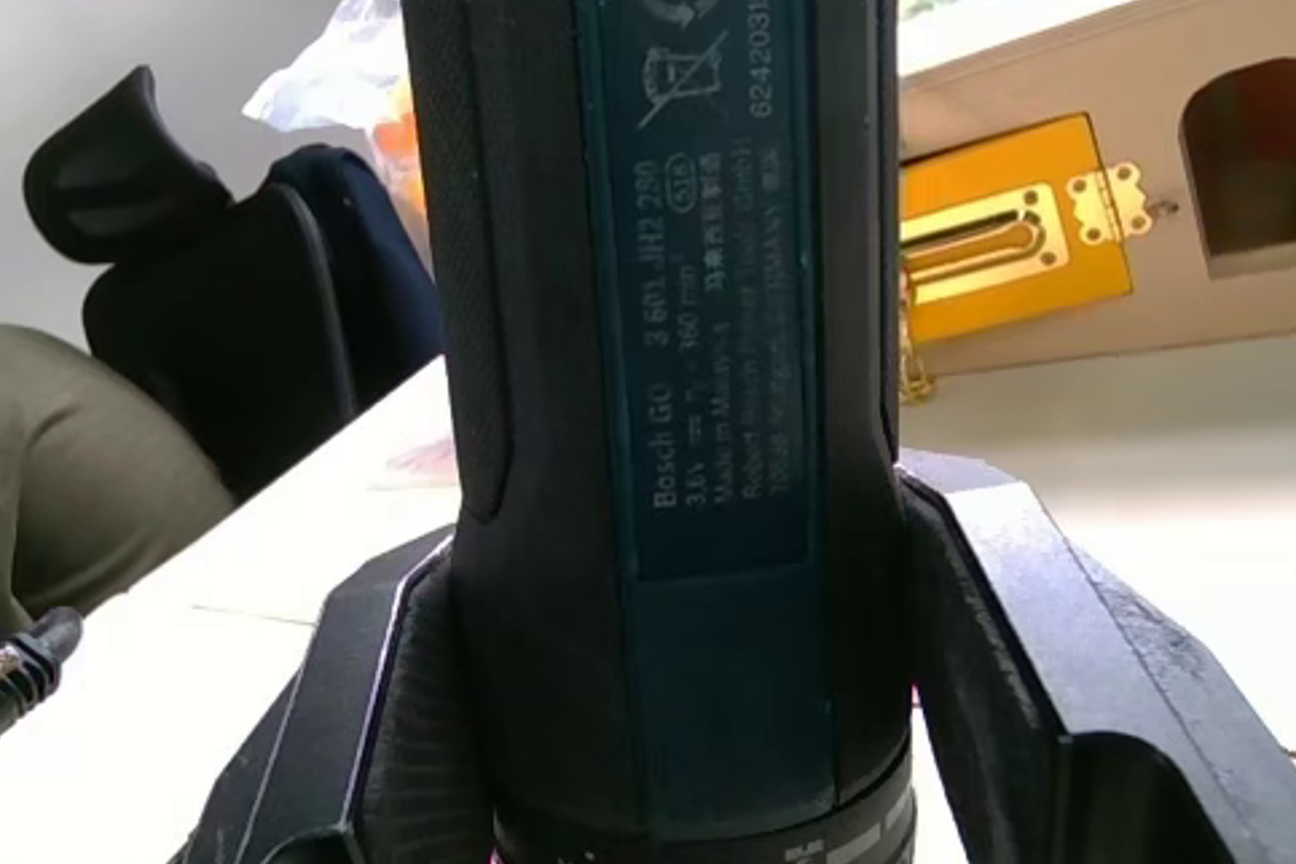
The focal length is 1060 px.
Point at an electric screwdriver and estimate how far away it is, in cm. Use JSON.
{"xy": [658, 170], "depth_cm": 6.4}
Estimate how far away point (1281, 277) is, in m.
0.28
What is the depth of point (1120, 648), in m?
0.06
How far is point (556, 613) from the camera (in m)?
0.07
